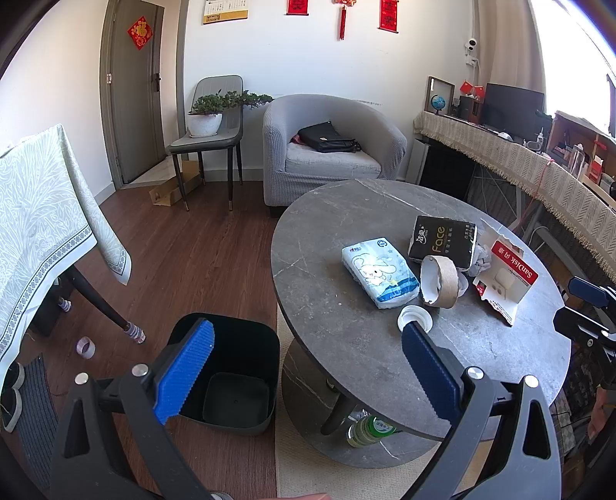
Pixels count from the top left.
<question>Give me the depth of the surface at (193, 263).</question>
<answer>That's 97.6 cm.</answer>
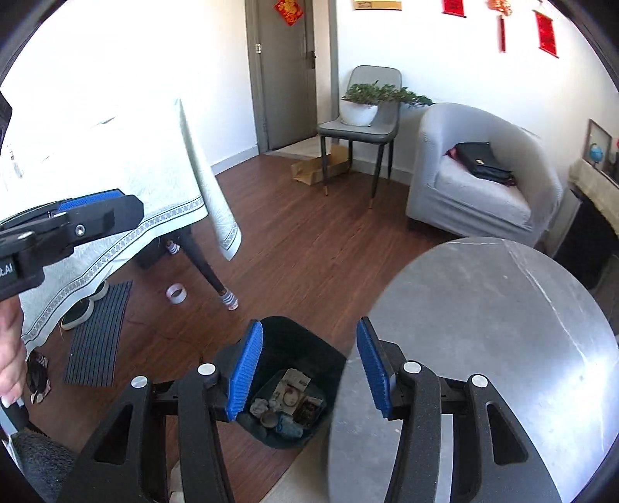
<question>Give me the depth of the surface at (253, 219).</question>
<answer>That's 127.6 cm.</answer>
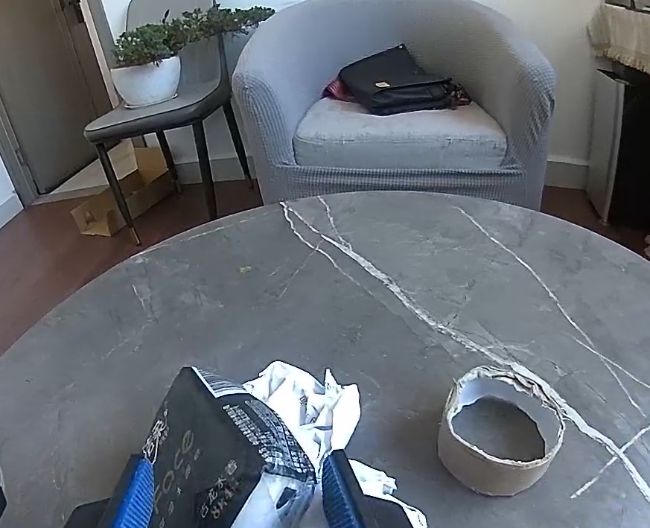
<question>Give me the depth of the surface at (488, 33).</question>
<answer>That's 99.1 cm.</answer>
